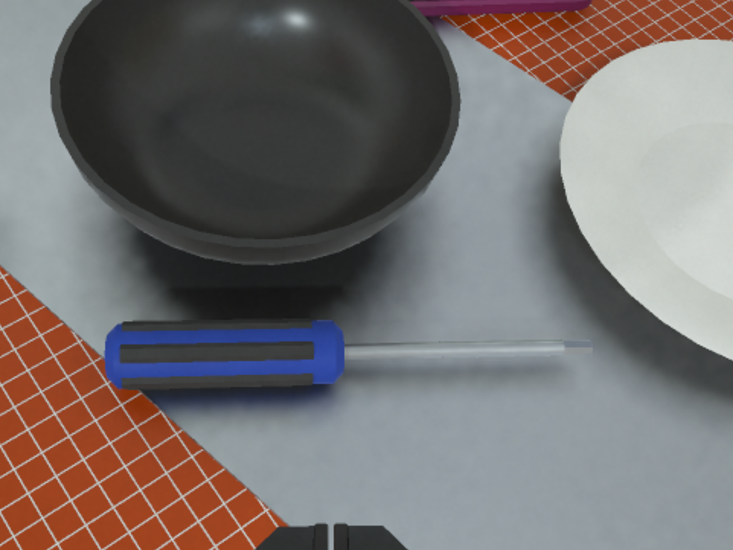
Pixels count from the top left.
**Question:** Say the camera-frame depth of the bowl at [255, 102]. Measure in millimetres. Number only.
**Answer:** 317

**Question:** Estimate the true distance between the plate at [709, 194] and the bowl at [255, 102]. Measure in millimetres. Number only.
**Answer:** 181

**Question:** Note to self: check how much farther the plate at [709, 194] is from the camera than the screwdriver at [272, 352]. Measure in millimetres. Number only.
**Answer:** 78

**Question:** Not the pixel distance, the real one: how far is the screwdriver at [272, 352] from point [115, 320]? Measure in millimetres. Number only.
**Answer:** 60

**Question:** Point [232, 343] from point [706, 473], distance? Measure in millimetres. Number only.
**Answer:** 159

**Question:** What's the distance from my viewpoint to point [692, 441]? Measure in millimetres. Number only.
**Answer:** 268

